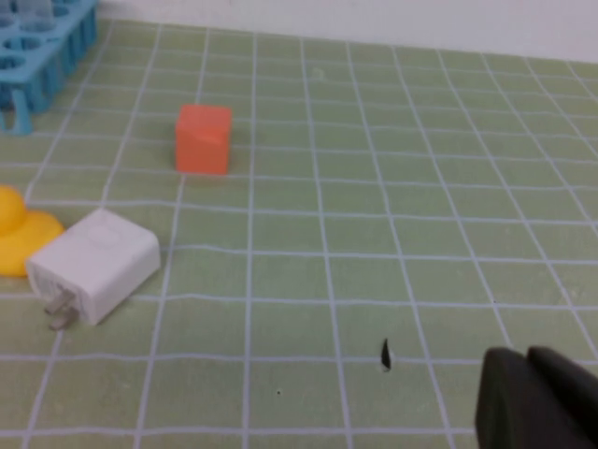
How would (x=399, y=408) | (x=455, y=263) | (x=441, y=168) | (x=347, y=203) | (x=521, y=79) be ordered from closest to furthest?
(x=399, y=408)
(x=455, y=263)
(x=347, y=203)
(x=441, y=168)
(x=521, y=79)

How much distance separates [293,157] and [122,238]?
0.181m

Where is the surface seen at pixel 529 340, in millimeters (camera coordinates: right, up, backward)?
(140, -64, -336)

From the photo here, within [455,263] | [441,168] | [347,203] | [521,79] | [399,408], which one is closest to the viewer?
[399,408]

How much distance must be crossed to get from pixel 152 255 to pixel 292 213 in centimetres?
11.3

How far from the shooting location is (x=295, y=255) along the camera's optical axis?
14.62 inches

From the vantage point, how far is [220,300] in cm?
33.4

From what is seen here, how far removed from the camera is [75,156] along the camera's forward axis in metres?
0.430

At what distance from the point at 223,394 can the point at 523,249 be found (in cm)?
23.8

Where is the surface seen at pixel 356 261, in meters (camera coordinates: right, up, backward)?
(0.043, -0.020, -0.373)

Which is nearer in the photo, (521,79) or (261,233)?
(261,233)

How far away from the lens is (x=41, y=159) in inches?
16.66

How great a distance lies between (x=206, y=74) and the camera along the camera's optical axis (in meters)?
0.559

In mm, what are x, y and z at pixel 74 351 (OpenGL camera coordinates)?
(-114, -63, -298)

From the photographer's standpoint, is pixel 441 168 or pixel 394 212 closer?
pixel 394 212

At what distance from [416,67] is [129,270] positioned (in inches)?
16.87

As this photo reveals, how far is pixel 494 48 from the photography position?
2.201 feet

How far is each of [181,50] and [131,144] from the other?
0.609 feet

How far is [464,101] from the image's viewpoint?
0.570 meters

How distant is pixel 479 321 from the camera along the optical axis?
34.3cm

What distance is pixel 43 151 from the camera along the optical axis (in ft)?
1.417

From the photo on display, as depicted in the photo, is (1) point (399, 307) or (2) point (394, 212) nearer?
(1) point (399, 307)

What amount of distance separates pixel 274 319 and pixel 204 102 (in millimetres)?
262
